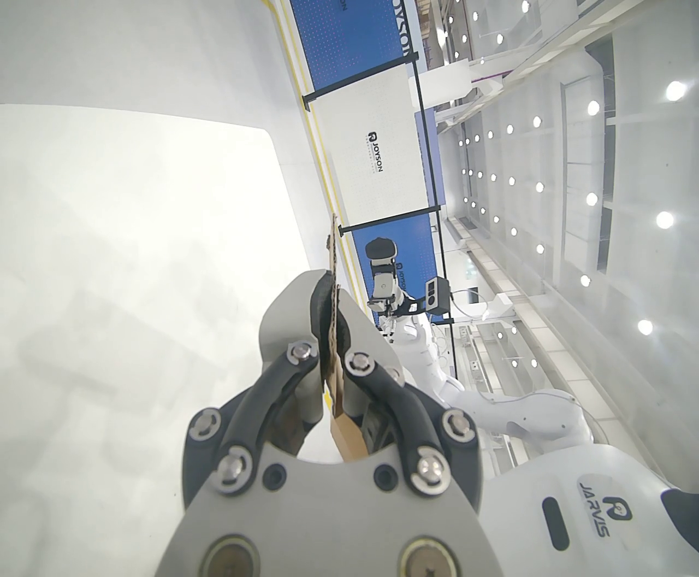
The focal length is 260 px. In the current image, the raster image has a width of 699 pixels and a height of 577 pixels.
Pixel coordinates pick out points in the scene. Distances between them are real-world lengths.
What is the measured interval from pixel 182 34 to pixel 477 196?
709.1 centimetres

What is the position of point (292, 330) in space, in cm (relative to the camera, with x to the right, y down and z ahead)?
(-1.6, 1.4, 10.3)

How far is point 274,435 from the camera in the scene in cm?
7.4

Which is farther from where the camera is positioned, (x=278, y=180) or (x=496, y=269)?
(x=496, y=269)

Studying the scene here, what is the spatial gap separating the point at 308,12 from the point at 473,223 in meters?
6.061

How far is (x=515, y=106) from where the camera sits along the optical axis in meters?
4.995

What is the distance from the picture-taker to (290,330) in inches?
4.04

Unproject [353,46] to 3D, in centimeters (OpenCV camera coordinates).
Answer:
(18.6, -243.0, 244.3)

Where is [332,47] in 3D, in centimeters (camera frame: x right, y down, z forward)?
(-1.2, -246.1, 249.4)

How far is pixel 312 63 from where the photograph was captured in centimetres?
260.8

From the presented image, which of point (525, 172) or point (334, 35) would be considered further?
point (525, 172)

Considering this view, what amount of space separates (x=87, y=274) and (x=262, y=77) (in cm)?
241.4

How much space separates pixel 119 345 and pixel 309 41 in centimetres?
345.8

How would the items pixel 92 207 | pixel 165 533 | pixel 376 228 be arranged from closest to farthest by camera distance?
pixel 92 207 → pixel 165 533 → pixel 376 228

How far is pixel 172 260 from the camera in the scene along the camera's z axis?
335 millimetres

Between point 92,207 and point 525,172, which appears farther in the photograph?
point 525,172

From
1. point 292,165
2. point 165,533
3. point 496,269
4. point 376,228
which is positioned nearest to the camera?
point 165,533

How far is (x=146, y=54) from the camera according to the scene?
3.256ft

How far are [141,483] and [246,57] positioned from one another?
2444mm

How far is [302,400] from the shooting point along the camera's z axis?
0.089 metres

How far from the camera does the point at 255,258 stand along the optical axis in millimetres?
516

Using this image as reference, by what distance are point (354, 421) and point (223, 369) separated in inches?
14.10

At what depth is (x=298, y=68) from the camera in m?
2.658
